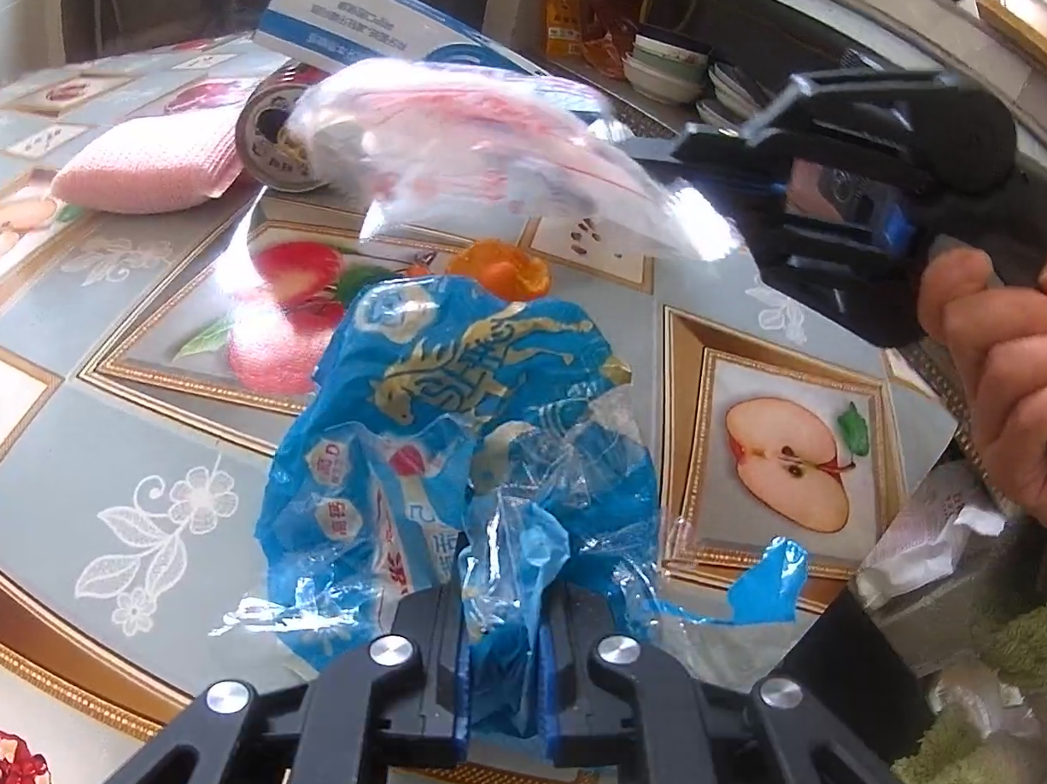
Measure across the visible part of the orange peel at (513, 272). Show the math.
Actual size ≈ 3.5 cm
Opposite edges: (463, 249), (549, 290)
Size in the image = √((549 − 463)² + (290 − 249)²) = 95 px
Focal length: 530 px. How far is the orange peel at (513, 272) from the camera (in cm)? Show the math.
Distance = focal length × actual size ÷ size in the image = 530 × 3.5 ÷ 95 = 19.5 cm
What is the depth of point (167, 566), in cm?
11.6
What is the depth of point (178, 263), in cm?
18.6
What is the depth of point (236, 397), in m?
0.15
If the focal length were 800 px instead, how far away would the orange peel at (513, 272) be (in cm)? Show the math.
Distance = focal length × actual size ÷ size in the image = 800 × 3.5 ÷ 95 = 29.5 cm
